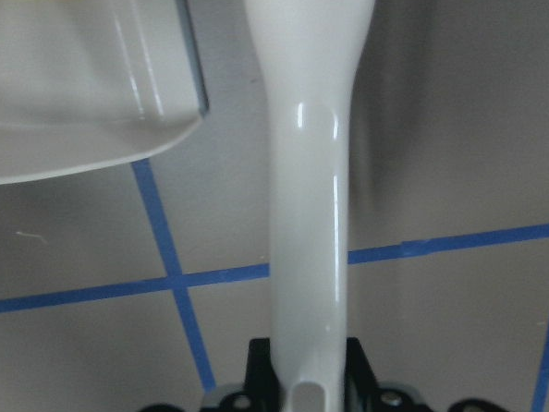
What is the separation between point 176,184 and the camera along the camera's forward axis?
0.232m

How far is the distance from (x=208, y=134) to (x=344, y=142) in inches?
4.68

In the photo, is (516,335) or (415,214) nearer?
(415,214)

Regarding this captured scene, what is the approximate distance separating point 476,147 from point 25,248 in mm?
259

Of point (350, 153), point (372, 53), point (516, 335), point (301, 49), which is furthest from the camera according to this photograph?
point (516, 335)

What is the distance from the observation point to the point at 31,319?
277 millimetres

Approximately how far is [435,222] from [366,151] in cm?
6.1

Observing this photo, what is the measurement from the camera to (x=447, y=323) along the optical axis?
11.03 inches

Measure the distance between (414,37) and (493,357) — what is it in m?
0.226

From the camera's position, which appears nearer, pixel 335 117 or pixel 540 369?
pixel 335 117

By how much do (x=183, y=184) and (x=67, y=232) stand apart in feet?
0.249

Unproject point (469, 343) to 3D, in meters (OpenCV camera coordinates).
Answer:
(0.133, 0.093, 0.289)

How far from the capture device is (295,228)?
115 mm

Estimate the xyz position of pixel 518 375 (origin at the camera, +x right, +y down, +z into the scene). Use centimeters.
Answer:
(17.6, 12.2, 30.4)

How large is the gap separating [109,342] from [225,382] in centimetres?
8.6

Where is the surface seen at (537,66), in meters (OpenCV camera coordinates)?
(0.126, -0.066, 0.203)

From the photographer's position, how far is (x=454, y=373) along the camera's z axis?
302 millimetres

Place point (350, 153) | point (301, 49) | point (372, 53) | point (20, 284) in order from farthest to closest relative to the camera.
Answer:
point (20, 284)
point (350, 153)
point (372, 53)
point (301, 49)

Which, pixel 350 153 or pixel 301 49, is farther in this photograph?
pixel 350 153

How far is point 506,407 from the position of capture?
32.0cm

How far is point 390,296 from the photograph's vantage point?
26.9cm

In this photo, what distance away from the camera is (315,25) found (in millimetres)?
102

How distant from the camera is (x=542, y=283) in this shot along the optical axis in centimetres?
26.5
